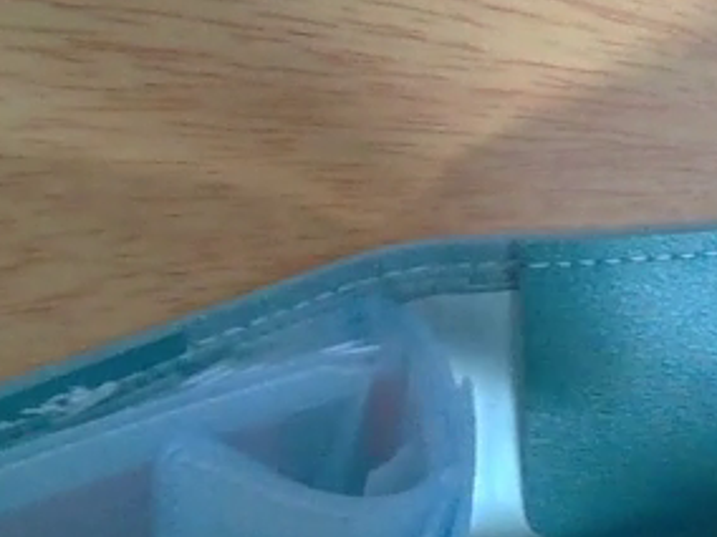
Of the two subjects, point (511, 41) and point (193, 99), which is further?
point (511, 41)

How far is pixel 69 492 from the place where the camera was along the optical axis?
0.303 ft

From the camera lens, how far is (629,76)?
141mm

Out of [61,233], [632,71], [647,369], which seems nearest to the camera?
[61,233]

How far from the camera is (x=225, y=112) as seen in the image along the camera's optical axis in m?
0.103

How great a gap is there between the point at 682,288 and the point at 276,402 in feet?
0.163

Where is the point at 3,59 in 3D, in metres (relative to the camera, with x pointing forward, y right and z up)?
(0.089, -0.030, 0.018)

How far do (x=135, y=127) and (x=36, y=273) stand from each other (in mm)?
16

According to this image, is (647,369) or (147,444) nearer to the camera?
(147,444)

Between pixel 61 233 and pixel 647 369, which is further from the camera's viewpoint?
pixel 647 369

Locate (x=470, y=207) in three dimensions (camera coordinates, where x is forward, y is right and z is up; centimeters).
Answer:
(12.8, 1.5, 0.8)

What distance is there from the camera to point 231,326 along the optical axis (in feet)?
0.354

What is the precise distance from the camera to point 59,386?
0.320 feet

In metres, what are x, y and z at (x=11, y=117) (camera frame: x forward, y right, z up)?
(0.090, -0.030, 0.013)

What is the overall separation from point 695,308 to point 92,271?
68 millimetres

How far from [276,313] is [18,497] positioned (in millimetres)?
33

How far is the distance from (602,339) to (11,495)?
6.8cm

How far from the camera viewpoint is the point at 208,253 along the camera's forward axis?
105mm

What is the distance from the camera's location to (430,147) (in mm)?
121

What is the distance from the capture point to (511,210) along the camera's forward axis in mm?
133

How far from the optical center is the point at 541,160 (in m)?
0.134

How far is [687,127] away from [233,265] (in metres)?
0.083

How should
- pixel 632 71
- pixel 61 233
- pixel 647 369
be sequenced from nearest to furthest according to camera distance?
pixel 61 233, pixel 647 369, pixel 632 71
